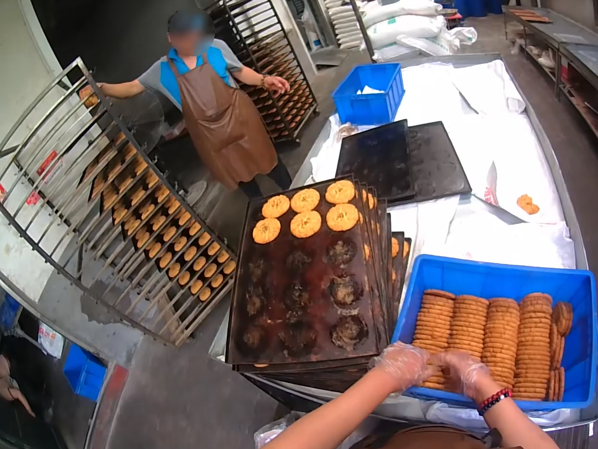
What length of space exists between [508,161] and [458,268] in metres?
0.726

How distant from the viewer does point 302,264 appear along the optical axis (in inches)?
31.68

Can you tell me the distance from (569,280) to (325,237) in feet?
2.382

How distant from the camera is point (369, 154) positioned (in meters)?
1.390

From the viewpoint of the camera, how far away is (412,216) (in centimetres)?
103.7

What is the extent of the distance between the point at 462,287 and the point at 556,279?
0.284m

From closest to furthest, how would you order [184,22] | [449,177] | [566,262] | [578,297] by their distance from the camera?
[578,297] → [566,262] → [449,177] → [184,22]

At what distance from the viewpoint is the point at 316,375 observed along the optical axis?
67.1cm

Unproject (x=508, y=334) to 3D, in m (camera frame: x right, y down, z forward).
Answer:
(0.541, 0.297, 0.556)

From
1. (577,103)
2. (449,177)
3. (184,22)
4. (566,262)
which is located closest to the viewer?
(566,262)

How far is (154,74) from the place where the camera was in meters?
1.331

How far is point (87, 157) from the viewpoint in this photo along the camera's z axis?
1.351 m

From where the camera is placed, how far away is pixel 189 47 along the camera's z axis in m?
1.273

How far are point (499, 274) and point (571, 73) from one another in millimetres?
2674

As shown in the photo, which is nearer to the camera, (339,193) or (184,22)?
(339,193)

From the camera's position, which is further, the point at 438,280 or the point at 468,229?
the point at 468,229

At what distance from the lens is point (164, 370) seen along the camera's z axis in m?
1.614

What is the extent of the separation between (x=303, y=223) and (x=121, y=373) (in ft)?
6.697

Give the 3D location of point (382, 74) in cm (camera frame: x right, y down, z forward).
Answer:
(55.6, -104.6, 171.4)

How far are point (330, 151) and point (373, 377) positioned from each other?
4.083ft

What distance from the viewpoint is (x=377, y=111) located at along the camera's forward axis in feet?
4.922

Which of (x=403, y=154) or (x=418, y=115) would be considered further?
(x=418, y=115)

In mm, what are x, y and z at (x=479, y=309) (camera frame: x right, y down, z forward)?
(490, 241, 643)
